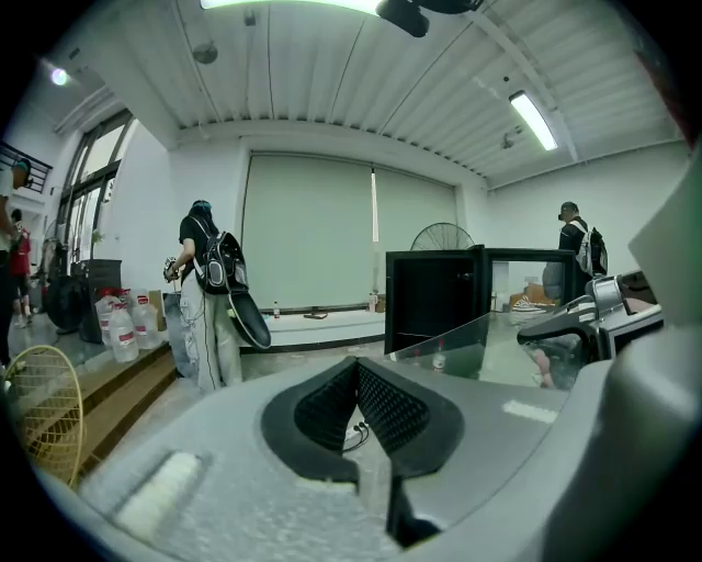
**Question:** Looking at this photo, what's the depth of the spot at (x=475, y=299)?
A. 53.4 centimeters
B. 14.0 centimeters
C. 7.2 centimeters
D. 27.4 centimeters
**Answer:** A.

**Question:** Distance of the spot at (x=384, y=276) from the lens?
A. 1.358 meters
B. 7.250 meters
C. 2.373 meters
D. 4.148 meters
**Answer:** C.

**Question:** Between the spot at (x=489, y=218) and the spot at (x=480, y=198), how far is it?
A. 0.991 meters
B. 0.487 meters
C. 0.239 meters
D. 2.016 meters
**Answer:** B.

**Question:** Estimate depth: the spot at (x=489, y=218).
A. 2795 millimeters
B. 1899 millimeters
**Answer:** A.

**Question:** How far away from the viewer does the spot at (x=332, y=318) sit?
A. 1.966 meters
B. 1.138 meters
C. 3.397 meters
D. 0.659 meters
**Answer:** A.

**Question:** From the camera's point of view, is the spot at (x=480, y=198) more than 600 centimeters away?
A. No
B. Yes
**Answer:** A.

